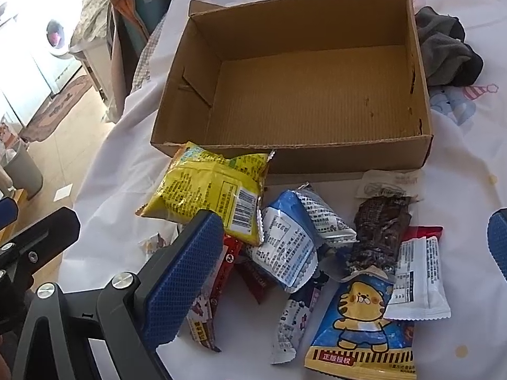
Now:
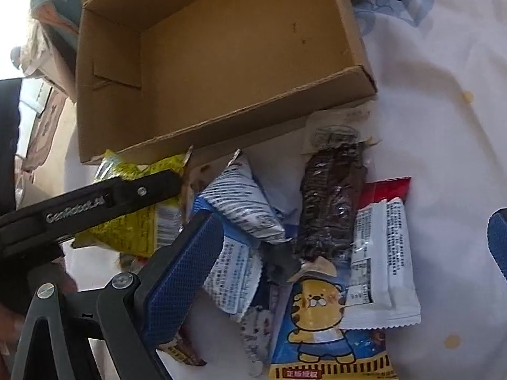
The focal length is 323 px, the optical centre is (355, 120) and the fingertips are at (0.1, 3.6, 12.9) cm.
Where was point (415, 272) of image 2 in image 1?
[444, 288]
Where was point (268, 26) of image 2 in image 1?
[343, 95]
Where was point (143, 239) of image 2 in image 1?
[221, 212]
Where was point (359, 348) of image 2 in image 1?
[393, 339]
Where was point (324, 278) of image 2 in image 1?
[372, 282]
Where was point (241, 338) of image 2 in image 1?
[277, 328]
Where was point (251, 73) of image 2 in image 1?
[321, 127]
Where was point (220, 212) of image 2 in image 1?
[306, 208]
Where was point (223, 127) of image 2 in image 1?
[293, 160]
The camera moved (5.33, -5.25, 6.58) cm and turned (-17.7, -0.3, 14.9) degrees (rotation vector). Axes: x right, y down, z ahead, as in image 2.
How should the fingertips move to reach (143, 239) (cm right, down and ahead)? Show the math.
In image 1: (221, 212)
Lens distortion: too large to triangulate
Depth ~ 16.4 cm
Right of the camera ~ -13.6 cm
Down from the camera ~ 7.6 cm
Offset = (right, down, depth) - fingertips = (-13.6, 7.6, 16.4) - (0.1, 3.6, 12.9) = (-13.7, 4.0, 3.5) cm
Between the fingers? no
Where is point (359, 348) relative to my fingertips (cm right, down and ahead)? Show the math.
In image 1: (393, 339)
Lens distortion: significant, but it mostly cancels in the depth
Without the rotation = (393, 339) rotated by (17.7, 0.3, -14.9) degrees = (426, 202)
Parallax in y = 202 - 348 = -146 px
Pixels from centre = 202 - 120 = 82 px
Depth = (focal length * move down - pixels from centre * move ahead) / parallax = (323 * (-5.25) - 82 * 6.58) / (-146) = (-1695.75 - 539.56) / (-146) = -2235.31 / (-146) = 15.3 cm
Right of the camera ~ 0.2 cm
Down from the camera ~ 13.2 cm
Offset = (right, down, depth) - fingertips = (0.2, 13.2, 15.3) - (0.1, 3.6, 12.9) = (0.1, 9.6, 2.4) cm
Between the fingers? no
